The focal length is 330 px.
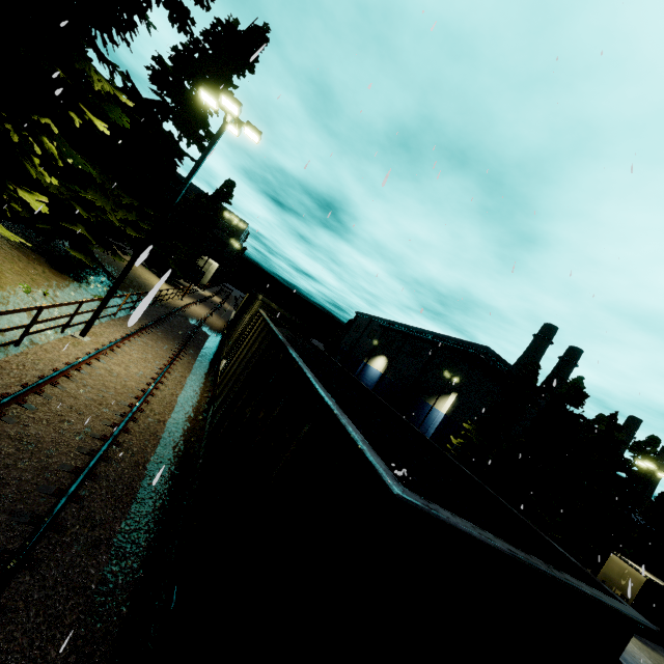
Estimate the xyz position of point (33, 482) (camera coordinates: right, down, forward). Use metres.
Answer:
(-5.13, 2.60, 5.71)

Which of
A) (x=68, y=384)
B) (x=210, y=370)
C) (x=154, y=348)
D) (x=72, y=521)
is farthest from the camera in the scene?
(x=210, y=370)

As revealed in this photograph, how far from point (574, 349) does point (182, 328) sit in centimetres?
6487

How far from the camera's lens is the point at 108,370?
10.9 metres

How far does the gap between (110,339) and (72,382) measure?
4704mm

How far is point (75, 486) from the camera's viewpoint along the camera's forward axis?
19.2ft

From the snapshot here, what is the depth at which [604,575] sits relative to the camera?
75.3 feet

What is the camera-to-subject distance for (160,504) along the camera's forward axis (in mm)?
6996

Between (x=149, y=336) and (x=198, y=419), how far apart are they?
741cm

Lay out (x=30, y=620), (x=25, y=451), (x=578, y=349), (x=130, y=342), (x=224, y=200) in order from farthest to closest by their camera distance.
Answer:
1. (x=578, y=349)
2. (x=224, y=200)
3. (x=130, y=342)
4. (x=25, y=451)
5. (x=30, y=620)

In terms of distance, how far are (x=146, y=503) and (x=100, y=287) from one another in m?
14.9

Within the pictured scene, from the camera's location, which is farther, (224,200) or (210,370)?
(224,200)

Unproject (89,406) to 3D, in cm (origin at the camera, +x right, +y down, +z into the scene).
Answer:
(-628, 192, 861)

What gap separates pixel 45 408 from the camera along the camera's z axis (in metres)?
7.55

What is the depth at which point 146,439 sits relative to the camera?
8852 millimetres

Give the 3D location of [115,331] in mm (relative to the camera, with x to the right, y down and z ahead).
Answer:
(-9483, -23, 14555)

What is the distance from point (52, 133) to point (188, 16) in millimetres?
5421

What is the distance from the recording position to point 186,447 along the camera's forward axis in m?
9.54

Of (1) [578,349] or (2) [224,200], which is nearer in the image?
(2) [224,200]

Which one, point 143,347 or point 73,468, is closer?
point 73,468

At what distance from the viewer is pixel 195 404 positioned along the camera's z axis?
41.5 ft

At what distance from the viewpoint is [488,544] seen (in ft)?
6.96

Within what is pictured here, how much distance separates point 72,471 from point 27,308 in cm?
502
